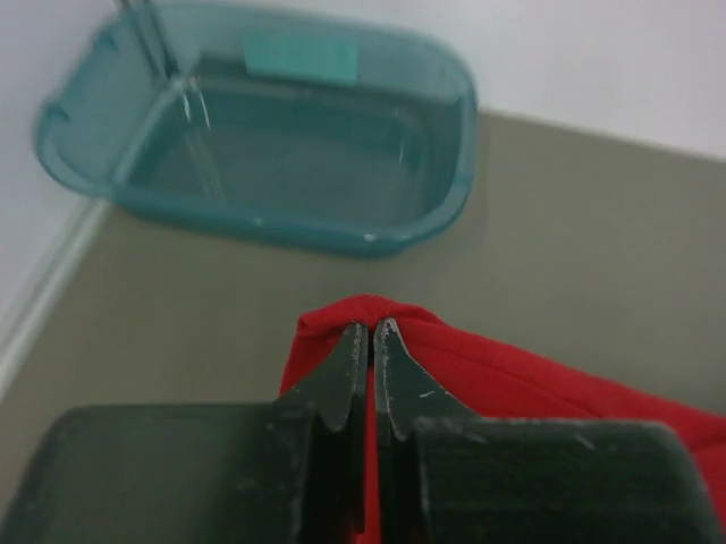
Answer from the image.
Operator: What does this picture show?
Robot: A dark two-fingered gripper is at a piece of red fabric on a grey-brown surface, with an empty-looking teal tub behind it.
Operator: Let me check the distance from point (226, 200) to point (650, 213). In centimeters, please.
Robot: Approximately 44.7 centimetres
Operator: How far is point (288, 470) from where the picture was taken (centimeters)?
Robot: Approximately 3.3 centimetres
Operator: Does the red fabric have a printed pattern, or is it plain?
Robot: It looks plain red, with no visible printed pattern.
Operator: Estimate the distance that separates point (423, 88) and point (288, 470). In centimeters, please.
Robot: Approximately 47.9 centimetres
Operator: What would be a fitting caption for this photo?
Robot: A robot gripper at a red cloth near a teal tub.
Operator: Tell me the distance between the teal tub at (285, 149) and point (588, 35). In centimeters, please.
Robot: Approximately 32.4 centimetres
